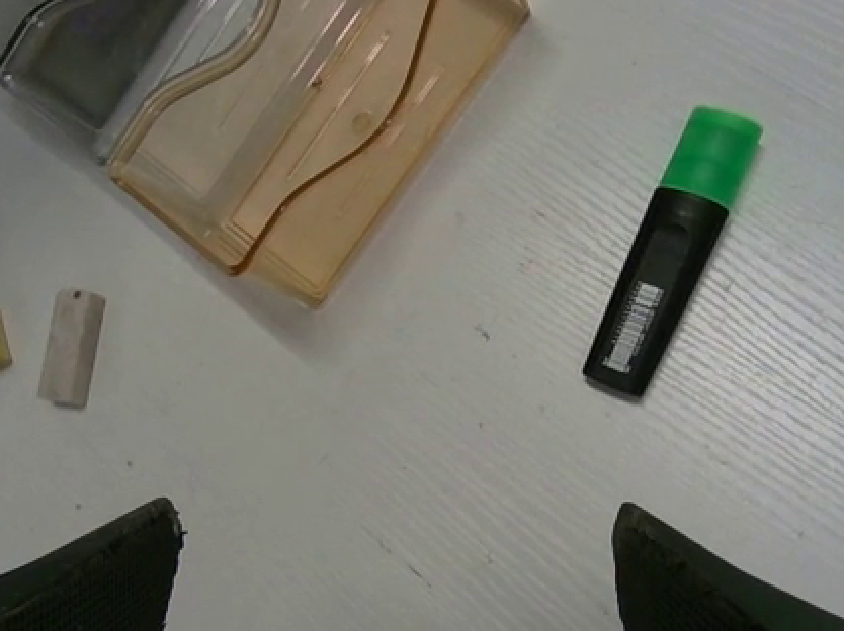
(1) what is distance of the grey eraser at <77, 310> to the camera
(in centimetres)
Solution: The grey eraser at <77, 310> sits about 37.4 cm away.
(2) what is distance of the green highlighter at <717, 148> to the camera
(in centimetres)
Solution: The green highlighter at <717, 148> sits about 27.5 cm away.
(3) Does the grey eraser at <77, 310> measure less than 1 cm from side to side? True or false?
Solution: false
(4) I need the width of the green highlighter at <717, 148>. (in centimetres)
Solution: About 2.5 cm, judging by the image.
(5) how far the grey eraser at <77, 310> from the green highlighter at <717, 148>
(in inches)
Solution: They're about 11.3 in apart.
